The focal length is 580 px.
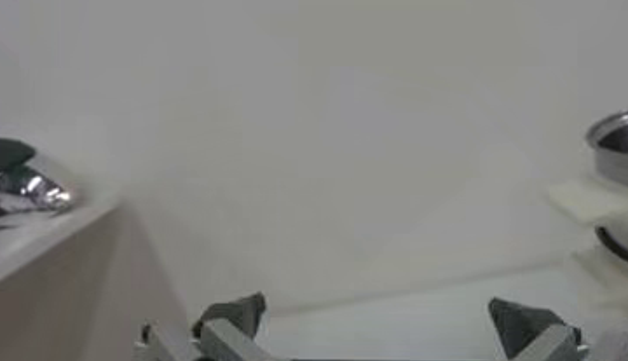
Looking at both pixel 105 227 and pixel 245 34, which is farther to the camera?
pixel 105 227

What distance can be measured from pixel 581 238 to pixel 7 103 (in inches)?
29.37

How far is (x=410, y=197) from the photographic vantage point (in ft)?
2.366

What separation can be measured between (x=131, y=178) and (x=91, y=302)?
0.184 m

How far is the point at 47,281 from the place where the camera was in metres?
0.794

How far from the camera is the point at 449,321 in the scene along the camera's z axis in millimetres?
649

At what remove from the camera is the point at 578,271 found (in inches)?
16.06

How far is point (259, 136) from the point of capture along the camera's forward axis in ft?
2.372

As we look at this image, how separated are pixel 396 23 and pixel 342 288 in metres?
0.343

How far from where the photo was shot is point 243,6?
27.21 inches

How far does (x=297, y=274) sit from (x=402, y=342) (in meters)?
0.183

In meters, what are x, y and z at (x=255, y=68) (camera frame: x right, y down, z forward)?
(-0.070, -0.136, 0.705)

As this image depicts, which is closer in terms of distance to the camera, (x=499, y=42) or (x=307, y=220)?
(x=499, y=42)

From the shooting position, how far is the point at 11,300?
2.638 feet

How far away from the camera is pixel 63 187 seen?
0.698 meters

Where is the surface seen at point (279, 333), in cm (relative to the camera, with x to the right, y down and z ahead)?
(-4.1, 19.0, 72.4)

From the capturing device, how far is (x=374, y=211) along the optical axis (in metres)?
0.730

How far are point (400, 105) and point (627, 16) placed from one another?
291mm

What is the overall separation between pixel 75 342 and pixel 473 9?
682 millimetres

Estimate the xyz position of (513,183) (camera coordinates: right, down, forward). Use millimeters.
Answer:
(251, 4, 706)
